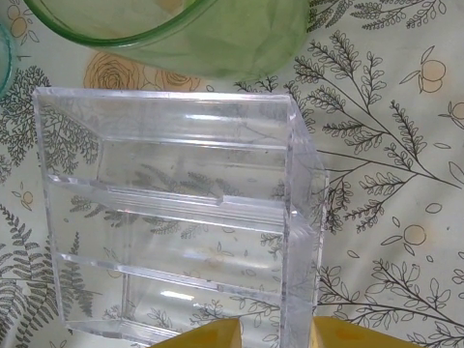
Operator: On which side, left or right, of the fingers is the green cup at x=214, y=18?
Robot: left
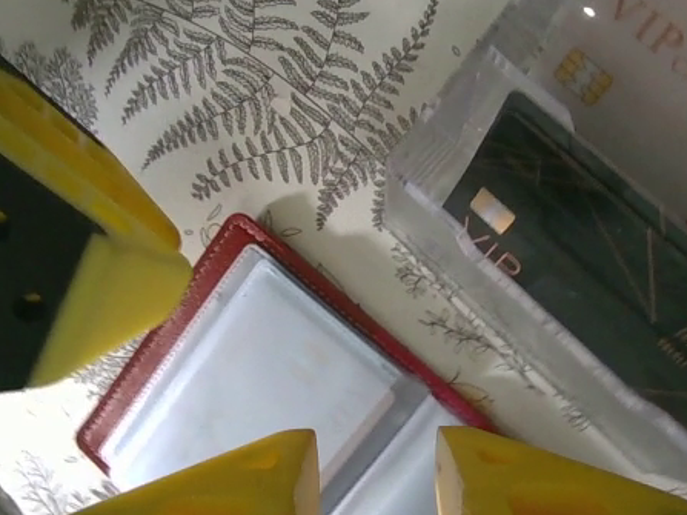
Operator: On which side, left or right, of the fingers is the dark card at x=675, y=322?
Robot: right
